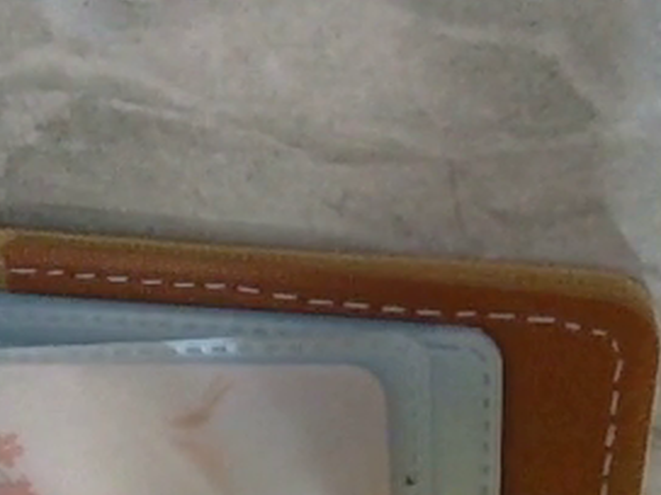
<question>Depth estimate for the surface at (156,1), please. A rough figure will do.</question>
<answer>That's 80 millimeters.</answer>
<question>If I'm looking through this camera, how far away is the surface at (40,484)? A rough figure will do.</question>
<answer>Approximately 87 millimeters.</answer>
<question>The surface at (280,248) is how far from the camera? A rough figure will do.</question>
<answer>84 millimeters, roughly.</answer>
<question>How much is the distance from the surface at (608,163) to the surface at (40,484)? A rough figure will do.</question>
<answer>About 58 millimeters.</answer>
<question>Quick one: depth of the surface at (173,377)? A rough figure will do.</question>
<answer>Estimated at 82 millimeters.</answer>
